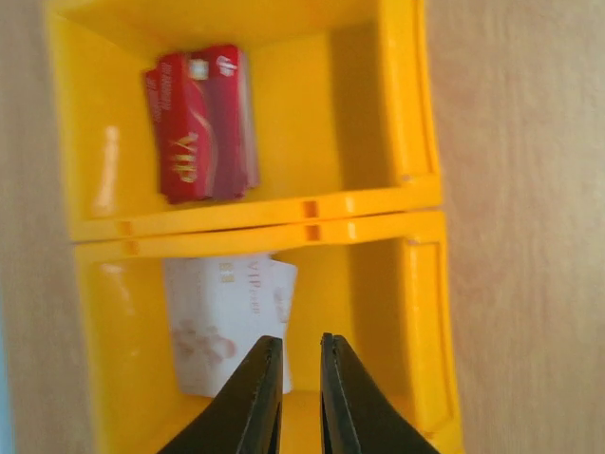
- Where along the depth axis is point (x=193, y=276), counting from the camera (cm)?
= 23.2
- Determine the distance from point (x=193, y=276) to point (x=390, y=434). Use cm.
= 19.5
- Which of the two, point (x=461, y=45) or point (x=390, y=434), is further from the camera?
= point (x=461, y=45)
